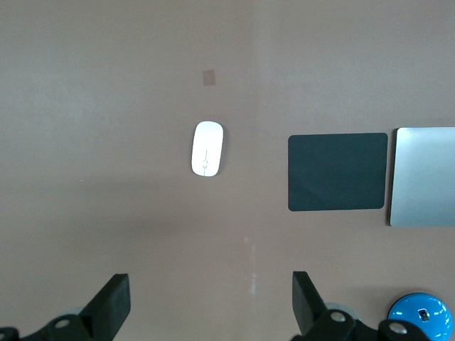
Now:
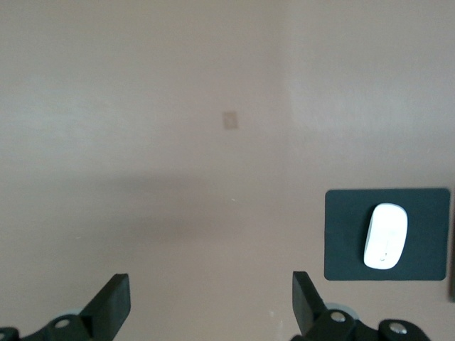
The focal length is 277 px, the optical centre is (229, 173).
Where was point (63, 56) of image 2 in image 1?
[63, 20]
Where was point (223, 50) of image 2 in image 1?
[202, 16]
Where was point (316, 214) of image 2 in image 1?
[280, 156]
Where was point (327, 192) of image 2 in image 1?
[289, 137]
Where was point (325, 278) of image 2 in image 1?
[289, 209]
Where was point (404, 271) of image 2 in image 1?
[351, 201]
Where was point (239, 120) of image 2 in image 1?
[216, 77]
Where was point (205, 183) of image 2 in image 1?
[189, 131]
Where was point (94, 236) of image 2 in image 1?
[95, 178]
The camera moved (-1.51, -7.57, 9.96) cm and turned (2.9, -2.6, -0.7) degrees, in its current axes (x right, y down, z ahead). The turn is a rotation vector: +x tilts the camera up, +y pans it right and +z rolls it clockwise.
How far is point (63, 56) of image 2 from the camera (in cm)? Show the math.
Same point in image 1: (63, 20)
Lens distortion: small
Without the rotation = (63, 20) rotated by (-2.9, 2.6, 0.7) degrees = (85, 40)
Disparity in x = 85 − 63 = 22 px
Pixels from centre = 85 − 229 = -144 px
Depth = (focal length × move right − pixels from centre × move ahead) ÷ disparity = (277 × (-1.51) − (-144) × 9.96) ÷ 22 = (-418.27 − (-1434.24)) ÷ 22 = 1015.97 ÷ 22 = 46.2 cm
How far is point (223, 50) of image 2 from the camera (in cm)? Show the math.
Same point in image 1: (202, 16)
Lens distortion: small
Without the rotation = (202, 16) rotated by (-2.9, 2.6, 0.7) degrees = (217, 34)
Disparity in y = 34 − 50 = -16 px
Pixels from centre = 34 − 173 = -139 px
Depth = (focal length × move down − pixels from centre × move ahead) ÷ disparity = (277 × (-7.57) − (-139) × 9.96) ÷ (-16) = (-2096.89 − (-1384.44)) ÷ (-16) = -712.45 ÷ (-16) = 44.5 cm
